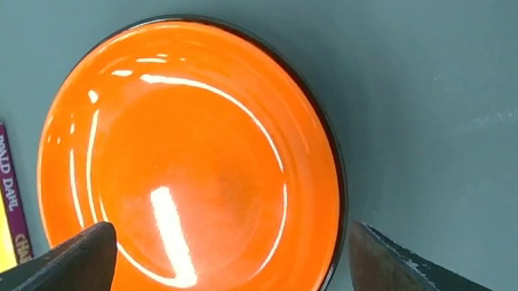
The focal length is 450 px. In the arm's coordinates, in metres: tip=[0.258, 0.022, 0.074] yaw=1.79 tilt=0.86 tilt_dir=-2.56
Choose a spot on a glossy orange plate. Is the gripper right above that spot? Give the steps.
Glossy orange plate: at (191, 183)
Spot straight below the gripper: (275, 208)
Gap right in the picture ~ -0.042 m
Gap up in the picture ~ 0.008 m
Picture right, in the arm's axes = (cos(yaw), sin(yaw)) = (cos(1.79), sin(1.79)) = (-0.217, 0.976)
Picture up, in the arm's axes = (-sin(yaw), cos(yaw)) = (-0.976, -0.217)
Move = gap right * picture right + gap up * picture up = -0.042 * (-0.217, 0.976) + 0.008 * (-0.976, -0.217) = (0.001, -0.043) m
Goal = tip + move = (0.258, 0.022) + (0.001, -0.043) = (0.259, -0.021) m
Length of the move = sqrt(0.001**2 + (-0.043)**2) = 0.043 m
Lined up (within 0.02 m)? 0.043 >= 0.02, so no
